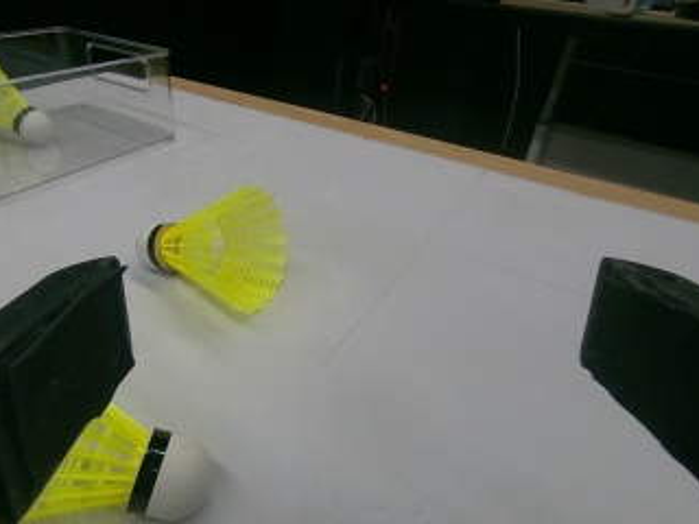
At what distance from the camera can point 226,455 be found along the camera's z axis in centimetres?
17.7

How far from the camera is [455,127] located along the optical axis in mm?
1494

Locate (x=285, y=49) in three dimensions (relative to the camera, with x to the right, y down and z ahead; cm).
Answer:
(-17.7, -58.2, 128.4)

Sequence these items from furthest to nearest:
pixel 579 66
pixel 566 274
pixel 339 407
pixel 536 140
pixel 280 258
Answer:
pixel 536 140
pixel 579 66
pixel 566 274
pixel 280 258
pixel 339 407

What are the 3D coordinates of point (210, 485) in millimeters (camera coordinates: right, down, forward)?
(-49, 80, 165)

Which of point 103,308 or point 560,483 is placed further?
point 560,483

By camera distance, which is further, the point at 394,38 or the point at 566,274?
the point at 394,38

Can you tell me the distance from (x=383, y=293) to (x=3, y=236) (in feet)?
0.769

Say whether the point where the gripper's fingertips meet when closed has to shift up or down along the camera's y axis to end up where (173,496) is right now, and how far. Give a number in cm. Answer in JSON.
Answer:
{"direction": "down", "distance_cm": 7.0}

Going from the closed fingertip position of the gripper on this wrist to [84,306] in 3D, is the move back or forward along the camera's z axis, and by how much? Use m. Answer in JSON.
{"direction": "back", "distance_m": 0.044}

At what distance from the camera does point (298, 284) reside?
0.269 m

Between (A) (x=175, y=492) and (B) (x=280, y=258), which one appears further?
(B) (x=280, y=258)

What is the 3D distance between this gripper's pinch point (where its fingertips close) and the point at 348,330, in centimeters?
13.2

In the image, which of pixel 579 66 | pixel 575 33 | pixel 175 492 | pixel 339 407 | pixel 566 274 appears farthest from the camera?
pixel 579 66

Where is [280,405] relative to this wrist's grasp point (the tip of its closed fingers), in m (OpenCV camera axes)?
(-0.030, 0.054, 0.086)

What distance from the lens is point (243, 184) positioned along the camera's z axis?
0.366 meters

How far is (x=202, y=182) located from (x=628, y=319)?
330 millimetres

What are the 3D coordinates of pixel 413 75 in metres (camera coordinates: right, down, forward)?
(0.196, -0.577, 1.480)

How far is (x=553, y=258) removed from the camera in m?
0.319

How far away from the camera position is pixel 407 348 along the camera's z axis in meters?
0.235

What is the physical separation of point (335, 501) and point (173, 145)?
350 mm

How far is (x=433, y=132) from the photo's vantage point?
1.537 meters

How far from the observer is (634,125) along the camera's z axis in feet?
4.222

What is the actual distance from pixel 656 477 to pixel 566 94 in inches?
52.49

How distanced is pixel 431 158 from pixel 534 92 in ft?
3.479

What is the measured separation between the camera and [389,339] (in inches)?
9.44
